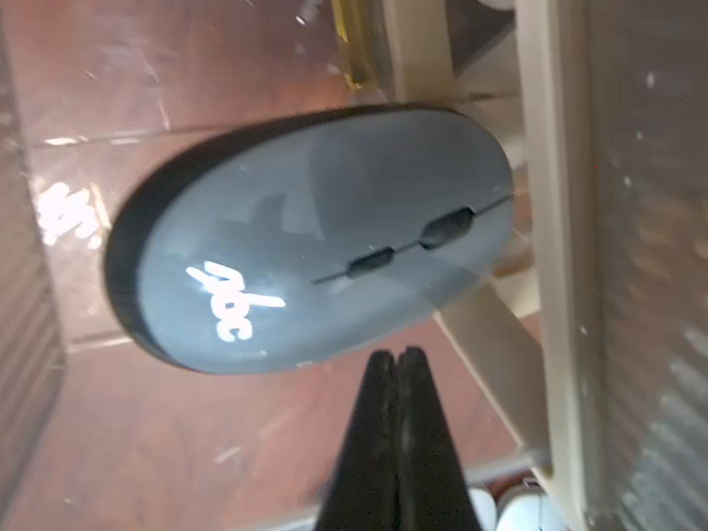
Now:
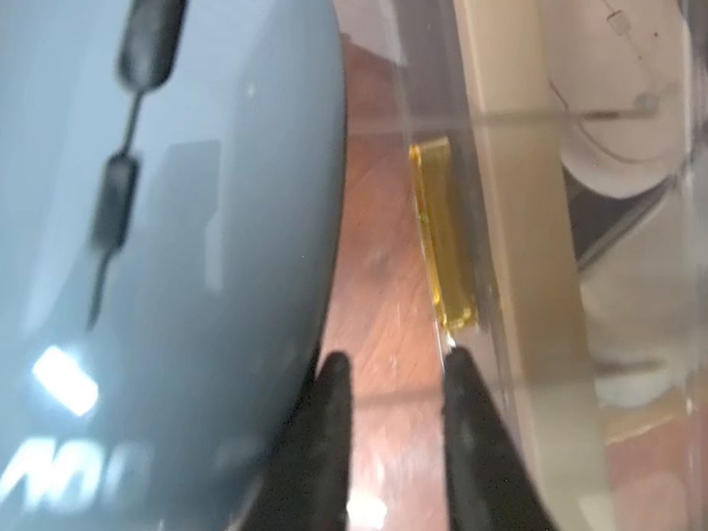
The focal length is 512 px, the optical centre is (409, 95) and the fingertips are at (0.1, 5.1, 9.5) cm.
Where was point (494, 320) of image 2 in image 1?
[387, 77]
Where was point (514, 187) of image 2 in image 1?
out of view
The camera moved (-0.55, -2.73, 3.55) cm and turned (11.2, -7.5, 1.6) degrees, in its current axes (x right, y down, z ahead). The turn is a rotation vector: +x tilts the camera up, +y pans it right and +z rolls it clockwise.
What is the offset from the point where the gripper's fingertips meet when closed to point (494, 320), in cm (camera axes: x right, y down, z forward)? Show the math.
Match in image 1: (387, 77)
Lens distortion: small, but non-square pixels can throw off triangulation
Depth by eye: about 12.0 cm
Right of the camera: about 2.0 cm
Down from the camera: about 4.9 cm
Offset = (right, down, depth) - fingertips = (2.0, 4.9, 12.0) - (0.1, 5.1, 9.5) = (1.9, -0.2, 2.5) cm
Between the fingers? no
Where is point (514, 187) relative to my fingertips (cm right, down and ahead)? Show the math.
Match in image 1: out of view, so can't triangulate
Depth by eye: about 11.3 cm
Right of the camera = (x - centre x) * depth / focal length = (514 - 409) * 11.3 / 512 = 2.3 cm
Down from the camera = (y - centre y) * depth / focal length = (187 - 95) * 11.3 / 512 = 2.0 cm
Offset = (right, down, depth) - fingertips = (2.3, 2.0, 11.3) - (0.1, 5.1, 9.5) = (2.2, -3.1, 1.8) cm
Between the fingers? no
